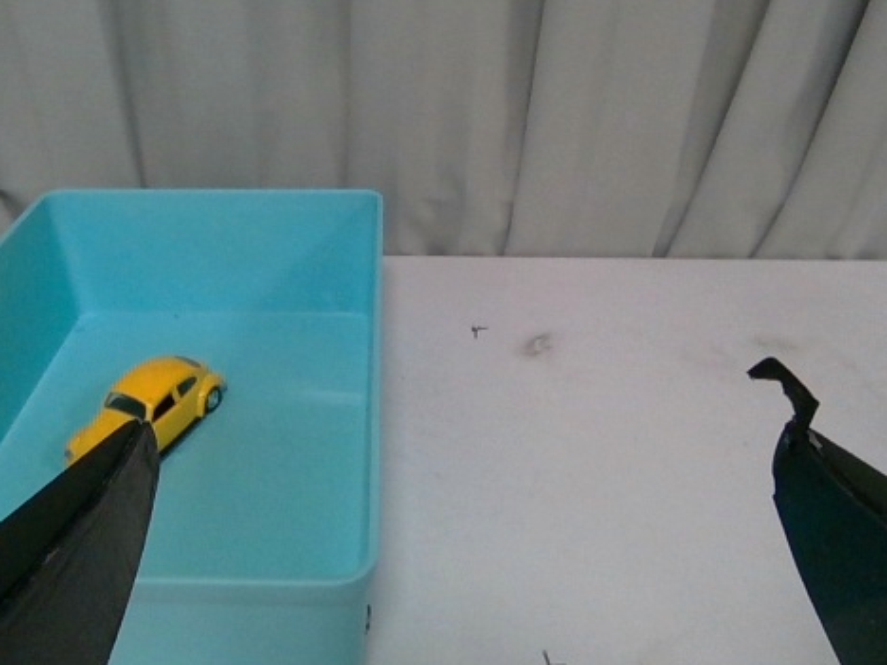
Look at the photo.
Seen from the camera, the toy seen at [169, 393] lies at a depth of 42.7 cm.
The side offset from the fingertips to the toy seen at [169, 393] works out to 12.8 cm to the left.
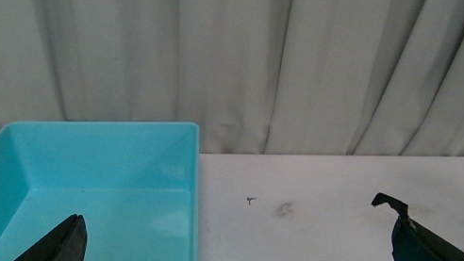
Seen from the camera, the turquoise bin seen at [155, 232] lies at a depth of 44.8 cm.
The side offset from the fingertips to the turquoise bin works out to 5.9 cm to the left.
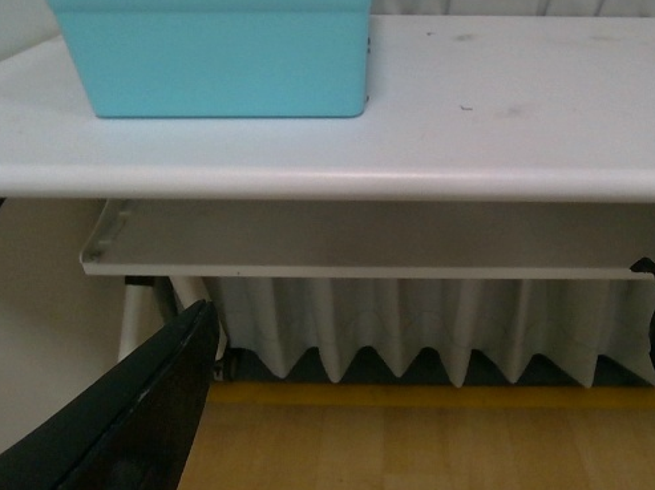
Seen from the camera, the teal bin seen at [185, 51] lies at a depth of 42.9 cm.
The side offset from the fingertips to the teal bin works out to 16.3 cm to the left.
